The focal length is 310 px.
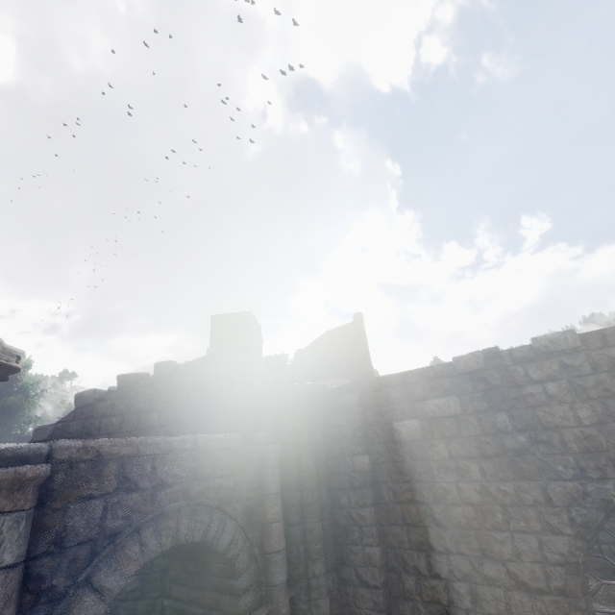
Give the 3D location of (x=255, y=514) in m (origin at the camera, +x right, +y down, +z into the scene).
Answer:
(-1.07, 4.25, 6.30)

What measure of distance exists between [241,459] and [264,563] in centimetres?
199

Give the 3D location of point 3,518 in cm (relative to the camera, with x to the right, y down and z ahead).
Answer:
(-329, 228, 332)

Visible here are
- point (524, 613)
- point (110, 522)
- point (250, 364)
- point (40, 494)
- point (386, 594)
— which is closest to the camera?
point (40, 494)

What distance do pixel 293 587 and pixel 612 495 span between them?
6.03 meters

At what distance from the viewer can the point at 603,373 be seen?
17.7ft

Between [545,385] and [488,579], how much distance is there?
3.67 meters

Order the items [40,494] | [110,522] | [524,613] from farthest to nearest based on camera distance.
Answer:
[524,613]
[110,522]
[40,494]

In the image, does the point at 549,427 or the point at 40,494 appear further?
the point at 549,427

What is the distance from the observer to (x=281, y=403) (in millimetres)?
7770

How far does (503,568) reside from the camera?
18.0 ft

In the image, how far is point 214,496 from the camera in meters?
5.70

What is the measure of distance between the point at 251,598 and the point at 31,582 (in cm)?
371

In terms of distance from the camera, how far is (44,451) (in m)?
3.92

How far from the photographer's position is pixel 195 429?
28.5 ft

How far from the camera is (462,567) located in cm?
584

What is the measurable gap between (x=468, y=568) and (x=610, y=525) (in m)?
10.1

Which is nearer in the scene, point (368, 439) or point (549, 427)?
point (549, 427)

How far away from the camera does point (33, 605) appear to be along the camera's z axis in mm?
3463

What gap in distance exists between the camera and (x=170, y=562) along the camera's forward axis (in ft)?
21.1

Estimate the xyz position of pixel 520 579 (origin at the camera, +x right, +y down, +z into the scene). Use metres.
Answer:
(3.67, 4.70, 5.30)

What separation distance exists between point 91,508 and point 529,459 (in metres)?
7.23

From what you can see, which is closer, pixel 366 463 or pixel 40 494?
pixel 40 494
